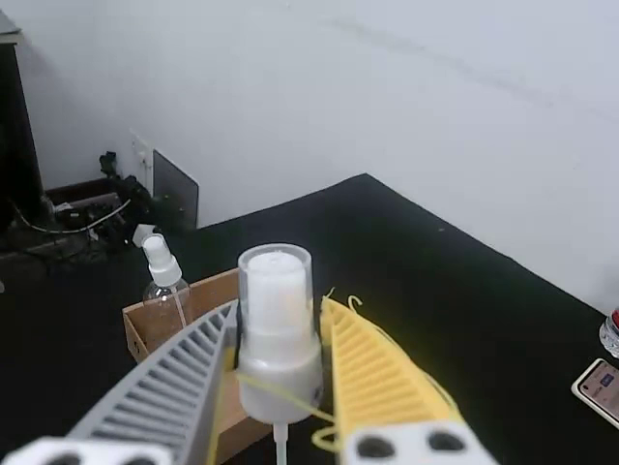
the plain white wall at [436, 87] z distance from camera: 0.68 meters.
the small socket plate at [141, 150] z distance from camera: 1.59 meters.
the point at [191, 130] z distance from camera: 1.29 meters.
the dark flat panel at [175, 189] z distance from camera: 1.50 meters.
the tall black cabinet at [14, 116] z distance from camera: 1.52 meters.
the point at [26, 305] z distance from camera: 0.52 meters.
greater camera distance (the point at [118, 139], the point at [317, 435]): The point at [118, 139].
